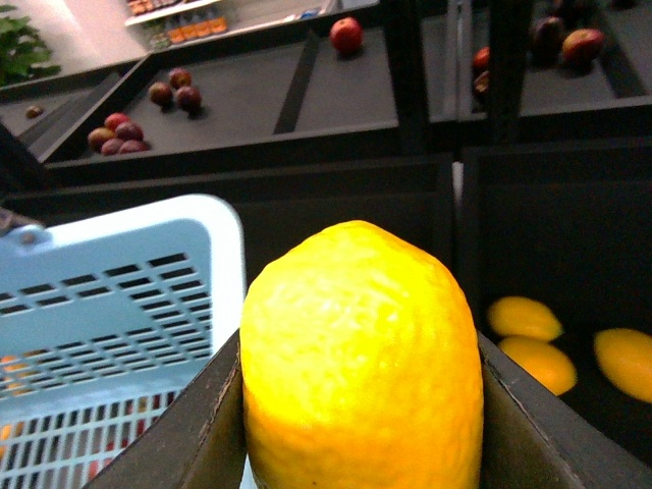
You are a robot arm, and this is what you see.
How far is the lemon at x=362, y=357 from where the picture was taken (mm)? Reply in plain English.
The distance from the camera to the lemon at x=362, y=357 is 68 mm.
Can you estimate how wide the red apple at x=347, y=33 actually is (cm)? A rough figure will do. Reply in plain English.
The estimated width of the red apple at x=347, y=33 is 9 cm.
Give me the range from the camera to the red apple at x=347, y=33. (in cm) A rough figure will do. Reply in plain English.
The distance between the lens and the red apple at x=347, y=33 is 115 cm.
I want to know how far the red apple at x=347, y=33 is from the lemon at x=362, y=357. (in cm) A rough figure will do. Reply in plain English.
The 3D distance between the red apple at x=347, y=33 and the lemon at x=362, y=357 comes to 125 cm.
